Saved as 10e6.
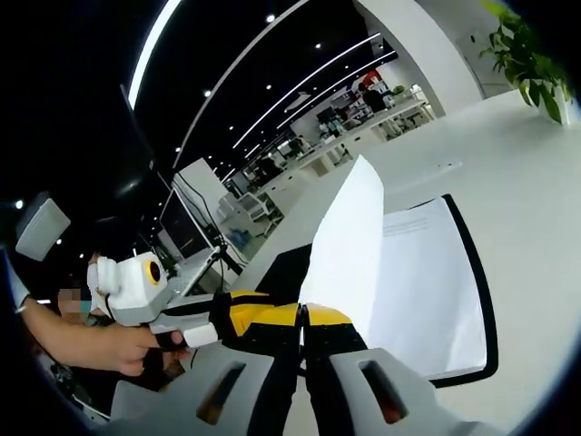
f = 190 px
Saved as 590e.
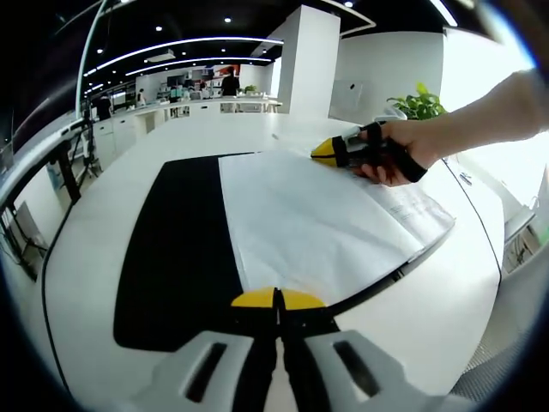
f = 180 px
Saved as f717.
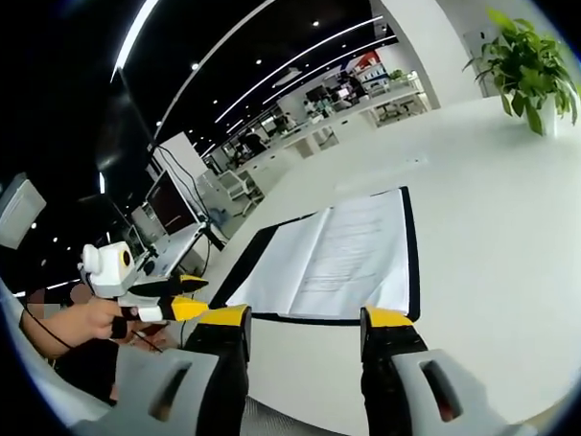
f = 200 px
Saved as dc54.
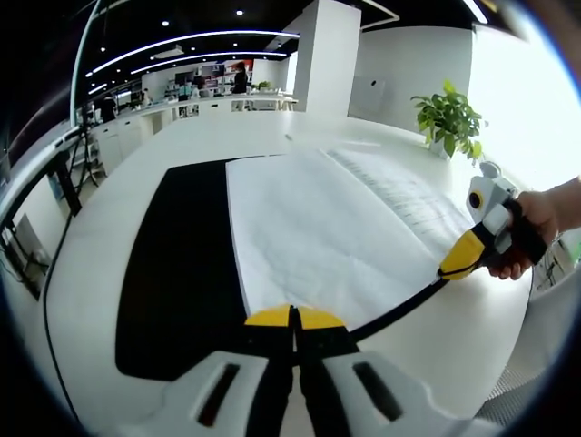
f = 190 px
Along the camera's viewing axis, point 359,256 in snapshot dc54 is 0.16m out.
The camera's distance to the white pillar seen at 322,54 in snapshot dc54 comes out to 1.96m.
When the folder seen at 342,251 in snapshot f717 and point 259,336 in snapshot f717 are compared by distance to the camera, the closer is point 259,336 in snapshot f717.
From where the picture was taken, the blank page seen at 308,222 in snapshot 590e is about 0.18m away.
